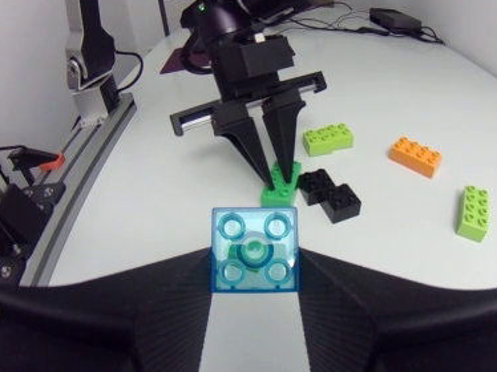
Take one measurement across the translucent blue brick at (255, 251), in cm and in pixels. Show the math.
True span ~ 3.1 cm
Edges: (255, 207), (255, 292)
Apparent span = 292 - 207 = 85 px
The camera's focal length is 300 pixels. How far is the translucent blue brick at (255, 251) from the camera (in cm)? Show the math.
Distance = focal length * true span / apparent span = 300 * 3.1 / 85 = 10.9 cm
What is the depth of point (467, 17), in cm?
65.2
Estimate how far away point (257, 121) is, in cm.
46.6
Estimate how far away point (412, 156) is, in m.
0.336
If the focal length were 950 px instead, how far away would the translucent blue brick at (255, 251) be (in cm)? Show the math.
Distance = focal length * true span / apparent span = 950 * 3.1 / 85 = 34.6 cm
